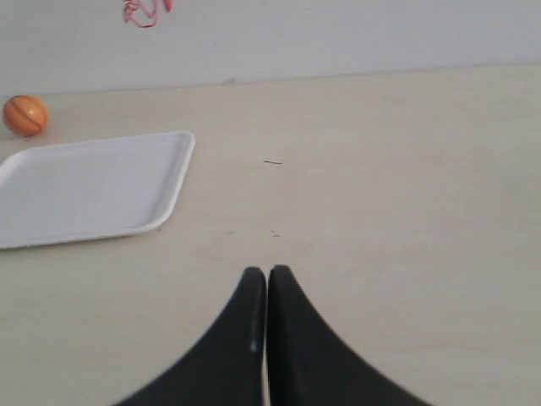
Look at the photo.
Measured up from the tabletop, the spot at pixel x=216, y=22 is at 0.097 meters.
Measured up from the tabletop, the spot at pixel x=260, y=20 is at 0.094 meters.
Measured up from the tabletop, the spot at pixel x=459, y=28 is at 0.054 meters.
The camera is 0.264 meters above the tabletop.
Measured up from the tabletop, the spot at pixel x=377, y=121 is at 0.000 meters.
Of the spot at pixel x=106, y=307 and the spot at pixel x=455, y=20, the spot at pixel x=106, y=307 is lower.
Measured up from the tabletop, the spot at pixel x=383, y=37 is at 0.053 meters.
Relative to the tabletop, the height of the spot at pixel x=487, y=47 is 0.025 meters.
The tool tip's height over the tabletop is 0.167 meters.
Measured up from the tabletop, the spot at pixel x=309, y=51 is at 0.041 meters.
